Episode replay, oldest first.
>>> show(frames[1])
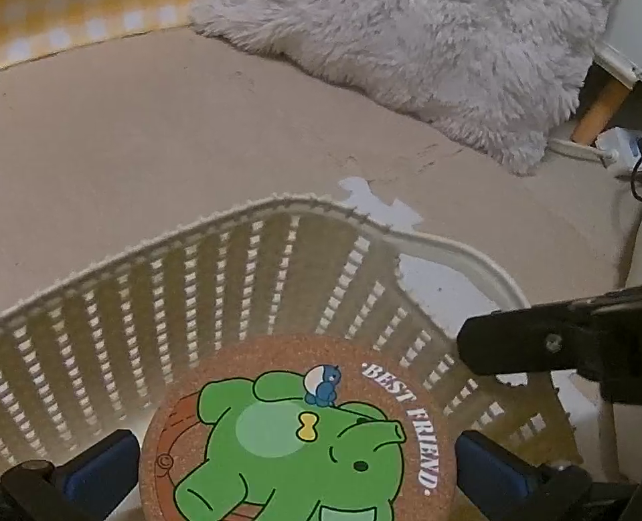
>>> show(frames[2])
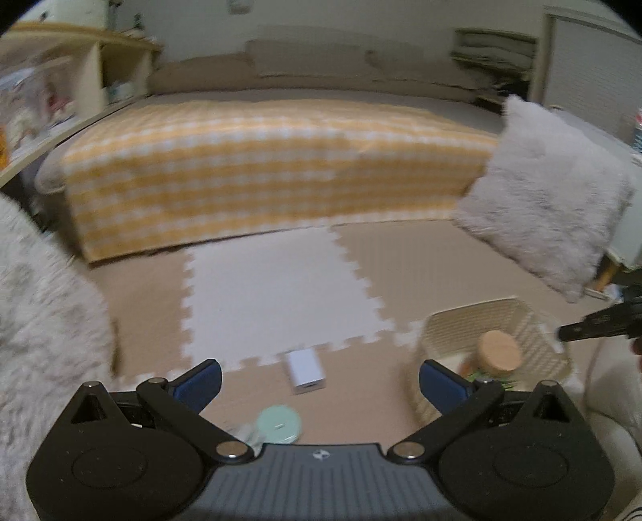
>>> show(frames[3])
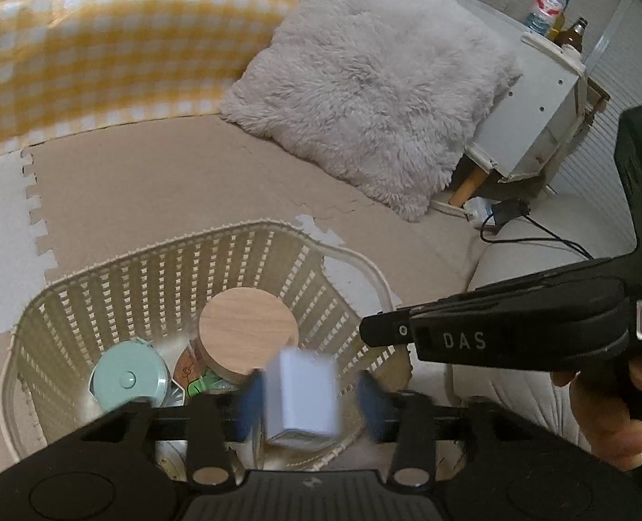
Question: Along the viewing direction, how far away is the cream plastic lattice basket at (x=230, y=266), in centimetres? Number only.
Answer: 22.2

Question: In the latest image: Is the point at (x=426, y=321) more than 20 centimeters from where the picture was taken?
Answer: no

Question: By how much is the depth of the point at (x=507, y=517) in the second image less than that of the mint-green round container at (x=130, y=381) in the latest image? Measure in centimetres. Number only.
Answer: 13.0

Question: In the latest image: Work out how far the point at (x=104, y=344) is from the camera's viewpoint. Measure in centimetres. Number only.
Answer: 17.9

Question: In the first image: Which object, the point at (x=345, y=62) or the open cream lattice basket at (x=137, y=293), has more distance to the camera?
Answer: point at (x=345, y=62)

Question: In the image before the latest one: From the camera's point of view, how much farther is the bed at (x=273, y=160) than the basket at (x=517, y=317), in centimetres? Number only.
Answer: 12.2

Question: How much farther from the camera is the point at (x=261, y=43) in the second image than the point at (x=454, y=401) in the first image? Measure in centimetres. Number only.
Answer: 105.5

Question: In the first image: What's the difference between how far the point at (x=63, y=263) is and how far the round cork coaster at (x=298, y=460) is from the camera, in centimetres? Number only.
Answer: 11.9

